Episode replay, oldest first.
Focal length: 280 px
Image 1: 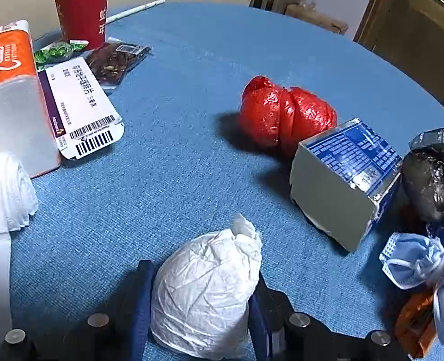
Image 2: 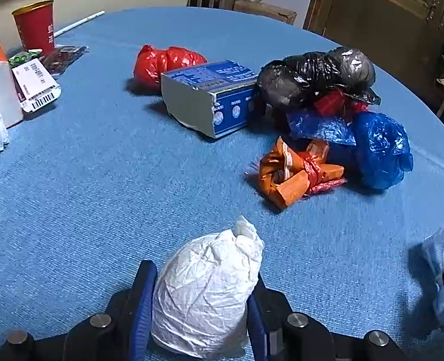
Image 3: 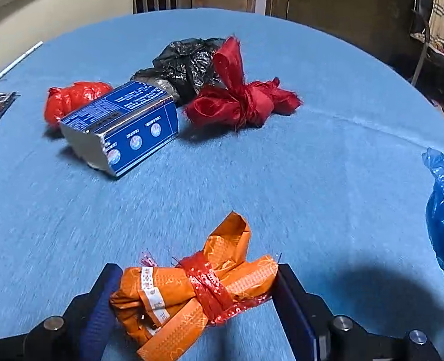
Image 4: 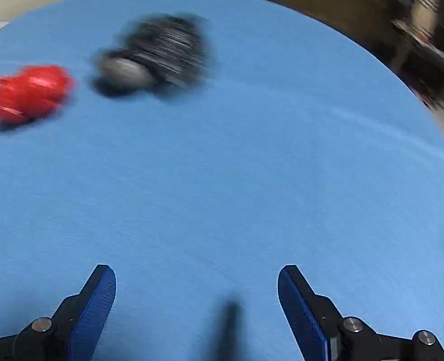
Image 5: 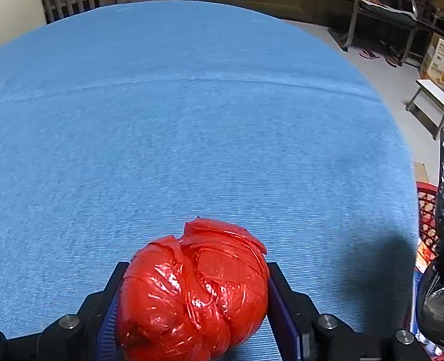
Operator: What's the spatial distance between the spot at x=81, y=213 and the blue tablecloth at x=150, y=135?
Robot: approximately 0.092m
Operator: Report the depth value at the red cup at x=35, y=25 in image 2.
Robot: approximately 0.291m
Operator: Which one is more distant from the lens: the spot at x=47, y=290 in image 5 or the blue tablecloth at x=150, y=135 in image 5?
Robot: the blue tablecloth at x=150, y=135 in image 5
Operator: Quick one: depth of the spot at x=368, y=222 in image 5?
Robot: approximately 0.191m
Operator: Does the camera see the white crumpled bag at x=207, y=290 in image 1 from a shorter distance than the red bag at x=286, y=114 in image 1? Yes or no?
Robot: yes
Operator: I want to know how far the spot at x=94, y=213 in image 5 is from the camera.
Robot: approximately 0.187m
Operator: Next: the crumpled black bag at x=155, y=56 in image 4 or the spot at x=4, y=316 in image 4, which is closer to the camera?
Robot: the spot at x=4, y=316 in image 4
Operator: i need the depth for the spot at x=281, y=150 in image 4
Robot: approximately 0.233m
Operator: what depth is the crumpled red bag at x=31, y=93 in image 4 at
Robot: approximately 0.189m
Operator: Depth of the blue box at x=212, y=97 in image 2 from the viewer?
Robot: approximately 0.213m
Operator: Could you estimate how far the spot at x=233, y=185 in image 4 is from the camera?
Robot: approximately 0.203m
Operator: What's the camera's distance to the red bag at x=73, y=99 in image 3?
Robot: approximately 0.246m
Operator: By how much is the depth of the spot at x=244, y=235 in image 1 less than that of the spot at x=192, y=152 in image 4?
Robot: 0.112m
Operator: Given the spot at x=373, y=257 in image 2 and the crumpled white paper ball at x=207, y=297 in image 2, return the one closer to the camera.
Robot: the crumpled white paper ball at x=207, y=297 in image 2
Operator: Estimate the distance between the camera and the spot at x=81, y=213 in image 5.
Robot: approximately 0.186m
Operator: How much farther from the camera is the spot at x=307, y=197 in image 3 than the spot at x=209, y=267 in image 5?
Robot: 0.131m
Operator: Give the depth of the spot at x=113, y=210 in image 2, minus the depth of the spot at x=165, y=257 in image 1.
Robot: 0.038m
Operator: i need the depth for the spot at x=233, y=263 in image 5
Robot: approximately 0.099m
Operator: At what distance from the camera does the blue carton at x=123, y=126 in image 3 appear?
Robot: approximately 0.214m
